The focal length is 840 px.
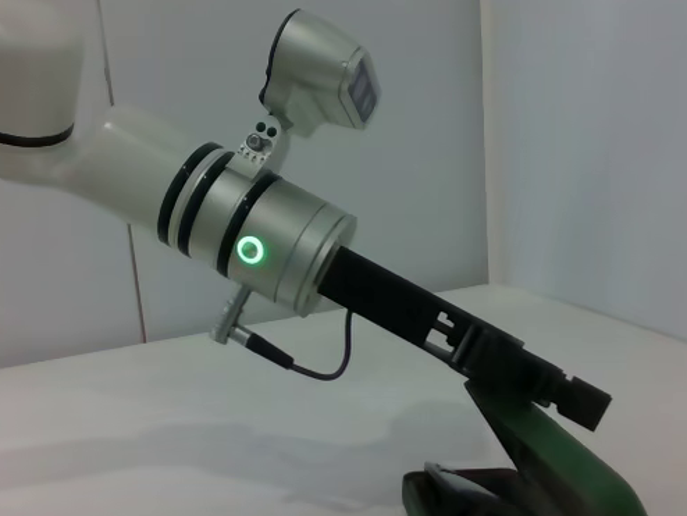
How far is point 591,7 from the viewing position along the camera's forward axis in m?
0.72

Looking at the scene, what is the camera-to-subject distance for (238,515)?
46.9 cm

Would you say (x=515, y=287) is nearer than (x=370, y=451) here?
No

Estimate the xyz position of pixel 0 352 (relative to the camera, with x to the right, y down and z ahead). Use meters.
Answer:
(-0.301, 0.083, 0.739)

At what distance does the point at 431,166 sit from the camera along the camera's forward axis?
88.6 centimetres

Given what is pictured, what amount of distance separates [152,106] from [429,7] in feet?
0.96

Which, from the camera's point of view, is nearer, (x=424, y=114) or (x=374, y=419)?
(x=374, y=419)

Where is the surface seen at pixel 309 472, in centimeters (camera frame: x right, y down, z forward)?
(-2.1, 13.1, 51.5)

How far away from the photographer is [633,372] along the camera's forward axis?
2.109 feet

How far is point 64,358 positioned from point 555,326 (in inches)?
17.36

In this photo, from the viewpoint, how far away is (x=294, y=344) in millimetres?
766

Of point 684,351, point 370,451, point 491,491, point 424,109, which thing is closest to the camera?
point 491,491

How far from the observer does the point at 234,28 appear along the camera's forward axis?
0.76 metres

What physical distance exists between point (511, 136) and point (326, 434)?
0.42 metres

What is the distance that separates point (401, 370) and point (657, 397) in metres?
0.19

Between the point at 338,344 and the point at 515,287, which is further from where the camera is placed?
the point at 515,287

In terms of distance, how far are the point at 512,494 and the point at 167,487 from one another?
0.675 feet

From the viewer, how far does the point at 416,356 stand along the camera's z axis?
28.11 inches

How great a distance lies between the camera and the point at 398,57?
83.8 centimetres

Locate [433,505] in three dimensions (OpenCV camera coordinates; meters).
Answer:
(0.046, 0.127, 0.435)

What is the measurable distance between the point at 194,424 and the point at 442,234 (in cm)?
41.1

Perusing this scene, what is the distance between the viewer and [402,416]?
593 mm

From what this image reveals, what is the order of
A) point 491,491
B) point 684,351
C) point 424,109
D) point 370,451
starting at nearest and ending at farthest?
point 491,491
point 370,451
point 684,351
point 424,109
